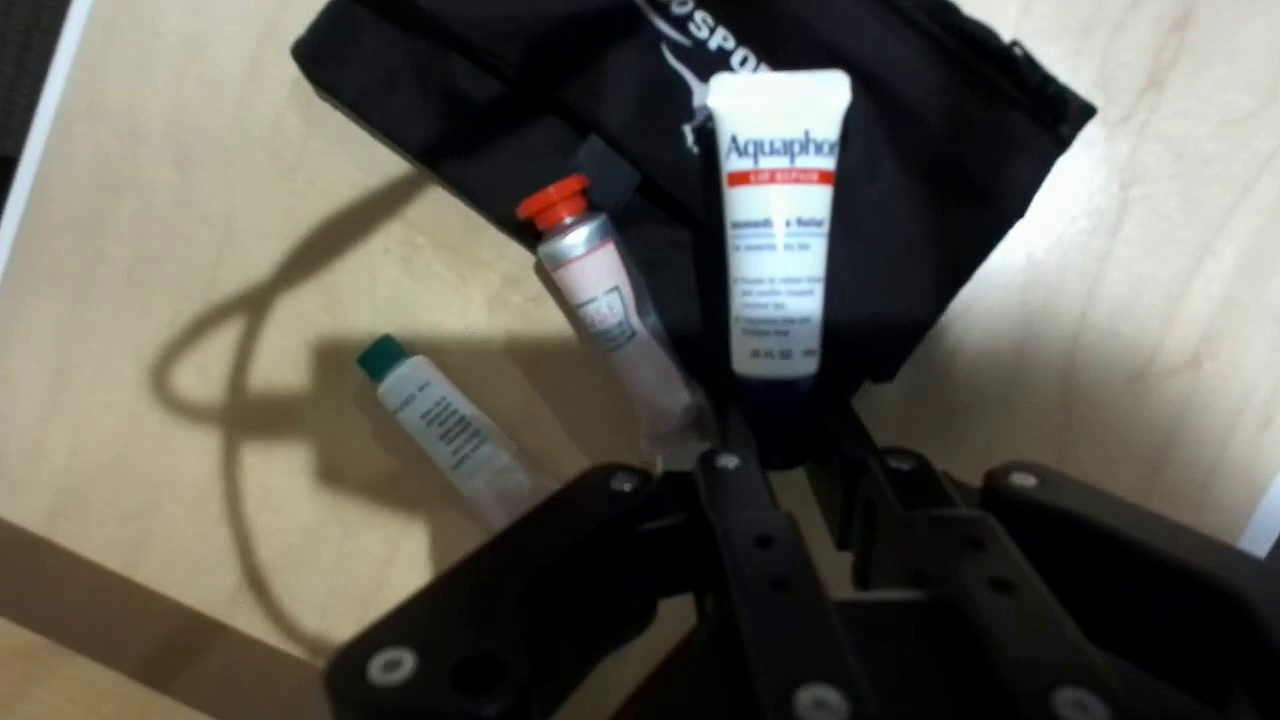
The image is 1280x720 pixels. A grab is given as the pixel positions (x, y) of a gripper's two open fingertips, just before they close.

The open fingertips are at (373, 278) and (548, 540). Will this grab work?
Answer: Yes

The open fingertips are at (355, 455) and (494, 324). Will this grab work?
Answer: Yes

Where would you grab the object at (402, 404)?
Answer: [[362, 287], [534, 548]]

